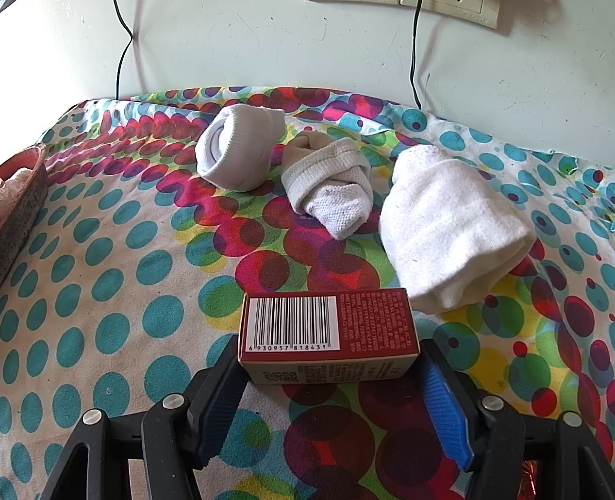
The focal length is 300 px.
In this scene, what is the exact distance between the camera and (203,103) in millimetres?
293

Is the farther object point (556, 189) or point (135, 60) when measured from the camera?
point (135, 60)

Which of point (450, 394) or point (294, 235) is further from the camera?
point (294, 235)

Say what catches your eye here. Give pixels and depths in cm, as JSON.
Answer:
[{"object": "polka-dot cloth", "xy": [106, 287], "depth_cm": 15.0}, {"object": "red box", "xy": [329, 333], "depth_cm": 9.9}]

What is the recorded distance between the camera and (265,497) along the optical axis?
83 millimetres

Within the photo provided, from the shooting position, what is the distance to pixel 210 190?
20.1 cm

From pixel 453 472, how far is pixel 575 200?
0.852ft

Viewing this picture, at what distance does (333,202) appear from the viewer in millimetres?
152

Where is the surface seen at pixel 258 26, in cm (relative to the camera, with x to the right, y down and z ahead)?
(-5.4, -22.6, 23.8)

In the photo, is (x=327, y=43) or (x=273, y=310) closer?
(x=273, y=310)

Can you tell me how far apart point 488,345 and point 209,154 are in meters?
0.184

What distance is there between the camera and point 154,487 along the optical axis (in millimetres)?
43

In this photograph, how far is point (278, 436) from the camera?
99 mm

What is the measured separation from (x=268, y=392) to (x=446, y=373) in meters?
0.070

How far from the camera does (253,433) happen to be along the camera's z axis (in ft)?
0.329

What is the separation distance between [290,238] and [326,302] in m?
0.068

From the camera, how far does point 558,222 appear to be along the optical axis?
17.1 cm

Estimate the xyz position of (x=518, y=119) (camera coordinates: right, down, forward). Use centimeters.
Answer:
(19.9, -13.1, 21.6)
